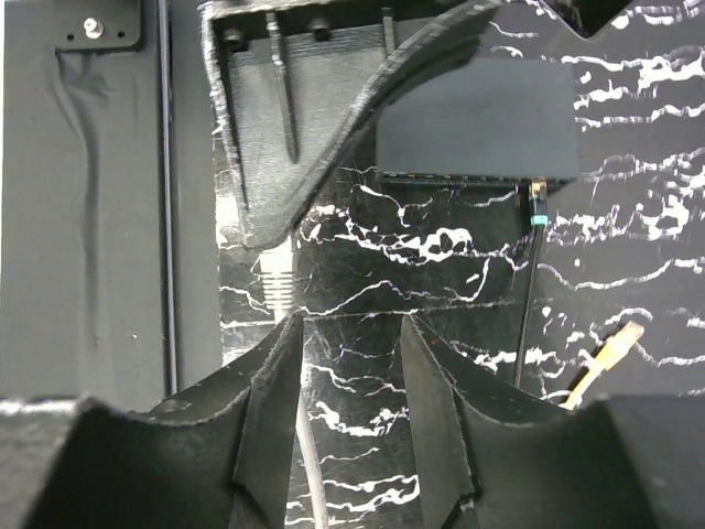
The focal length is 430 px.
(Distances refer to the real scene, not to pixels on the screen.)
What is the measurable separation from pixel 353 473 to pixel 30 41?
43.2cm

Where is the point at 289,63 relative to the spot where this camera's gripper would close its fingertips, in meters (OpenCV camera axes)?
(-0.022, -0.093, 0.004)

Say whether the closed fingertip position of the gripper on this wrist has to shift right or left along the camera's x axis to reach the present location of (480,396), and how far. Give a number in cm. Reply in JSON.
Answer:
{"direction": "right", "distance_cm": 2.5}

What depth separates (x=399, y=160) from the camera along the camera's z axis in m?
0.330

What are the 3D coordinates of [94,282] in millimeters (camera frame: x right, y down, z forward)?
(-201, 10, 328)

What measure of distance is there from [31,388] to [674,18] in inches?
24.40

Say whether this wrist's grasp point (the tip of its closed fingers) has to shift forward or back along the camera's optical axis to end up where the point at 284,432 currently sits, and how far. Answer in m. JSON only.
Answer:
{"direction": "back", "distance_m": 0.039}

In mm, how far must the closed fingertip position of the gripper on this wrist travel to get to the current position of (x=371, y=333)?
189

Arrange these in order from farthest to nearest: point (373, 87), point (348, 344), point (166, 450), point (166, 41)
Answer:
point (166, 41) → point (348, 344) → point (373, 87) → point (166, 450)

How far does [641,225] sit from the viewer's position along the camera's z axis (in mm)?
359

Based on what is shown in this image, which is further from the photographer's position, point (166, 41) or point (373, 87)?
point (166, 41)

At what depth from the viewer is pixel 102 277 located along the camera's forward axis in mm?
329

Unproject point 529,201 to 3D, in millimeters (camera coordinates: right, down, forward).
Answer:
(140, -55, 348)

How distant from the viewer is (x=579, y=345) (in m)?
0.341

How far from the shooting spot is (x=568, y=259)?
0.351 meters

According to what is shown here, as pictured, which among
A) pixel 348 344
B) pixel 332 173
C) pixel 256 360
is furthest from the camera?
pixel 348 344

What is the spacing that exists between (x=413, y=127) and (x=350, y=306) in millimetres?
148

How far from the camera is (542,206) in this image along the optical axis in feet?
1.117

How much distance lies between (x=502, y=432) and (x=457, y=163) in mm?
305

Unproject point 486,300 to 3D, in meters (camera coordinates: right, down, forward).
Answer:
(0.103, 0.025, 0.343)

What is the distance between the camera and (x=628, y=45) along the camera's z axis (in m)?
0.382

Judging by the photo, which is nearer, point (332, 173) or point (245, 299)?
point (332, 173)

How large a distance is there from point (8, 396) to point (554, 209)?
445mm

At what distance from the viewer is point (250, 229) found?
158 millimetres

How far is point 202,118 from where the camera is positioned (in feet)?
1.165

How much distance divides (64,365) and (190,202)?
0.502ft
